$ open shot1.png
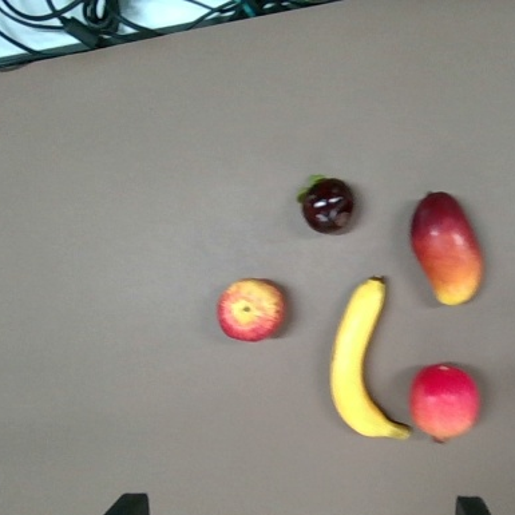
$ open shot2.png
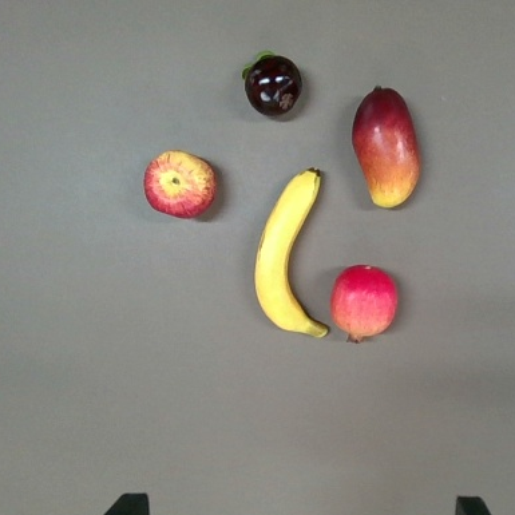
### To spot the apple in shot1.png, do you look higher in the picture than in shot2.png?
no

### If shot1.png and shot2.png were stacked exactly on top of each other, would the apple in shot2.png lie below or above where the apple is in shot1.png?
above

